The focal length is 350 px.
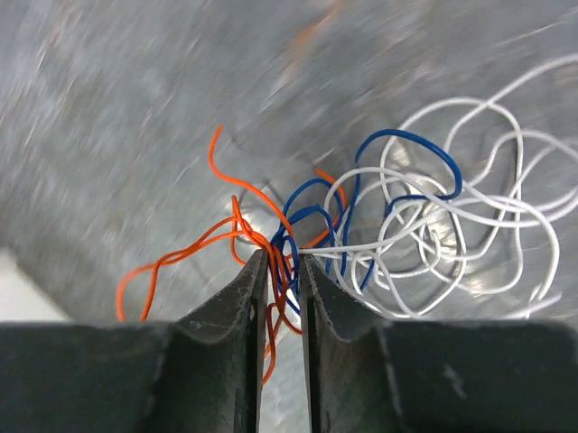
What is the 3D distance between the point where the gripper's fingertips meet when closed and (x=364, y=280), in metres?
0.05

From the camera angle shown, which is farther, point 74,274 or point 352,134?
point 74,274

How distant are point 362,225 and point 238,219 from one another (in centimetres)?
6.0

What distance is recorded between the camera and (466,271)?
0.16 meters

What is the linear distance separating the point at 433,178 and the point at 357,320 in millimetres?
100

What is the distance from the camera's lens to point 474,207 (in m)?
0.15

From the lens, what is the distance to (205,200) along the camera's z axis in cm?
17.7

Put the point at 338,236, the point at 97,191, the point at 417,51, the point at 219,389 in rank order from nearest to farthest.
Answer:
the point at 219,389 < the point at 417,51 < the point at 338,236 < the point at 97,191

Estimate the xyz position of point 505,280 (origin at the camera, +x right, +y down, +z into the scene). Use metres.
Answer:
(0.100, 0.029, 0.160)

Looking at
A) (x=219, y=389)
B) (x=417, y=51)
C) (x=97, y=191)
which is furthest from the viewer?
(x=97, y=191)

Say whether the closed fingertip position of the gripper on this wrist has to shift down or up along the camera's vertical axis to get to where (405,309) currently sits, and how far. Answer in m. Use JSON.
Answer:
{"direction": "down", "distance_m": 0.027}

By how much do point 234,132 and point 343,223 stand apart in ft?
0.22

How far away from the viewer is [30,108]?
182 mm

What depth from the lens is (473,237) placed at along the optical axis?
15.8 cm

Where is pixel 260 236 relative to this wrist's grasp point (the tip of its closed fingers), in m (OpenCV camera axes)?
(-0.011, -0.009, 0.021)

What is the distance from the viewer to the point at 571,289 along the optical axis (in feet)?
0.51

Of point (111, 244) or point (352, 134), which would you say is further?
point (111, 244)

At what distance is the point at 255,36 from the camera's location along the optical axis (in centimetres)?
15.3

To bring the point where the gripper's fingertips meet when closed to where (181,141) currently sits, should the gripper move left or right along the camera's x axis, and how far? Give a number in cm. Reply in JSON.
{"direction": "left", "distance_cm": 4.9}

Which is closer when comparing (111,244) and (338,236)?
(338,236)

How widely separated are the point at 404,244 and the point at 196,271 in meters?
0.11

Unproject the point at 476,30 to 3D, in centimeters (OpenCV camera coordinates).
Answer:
(7.5, -7.4, 13.8)

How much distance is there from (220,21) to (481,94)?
0.12m

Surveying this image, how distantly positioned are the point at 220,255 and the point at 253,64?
9.4cm

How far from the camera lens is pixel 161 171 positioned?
0.18 m

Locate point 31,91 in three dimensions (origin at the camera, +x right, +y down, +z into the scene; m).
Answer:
(-0.132, -0.065, 0.179)

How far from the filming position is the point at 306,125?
0.521ft
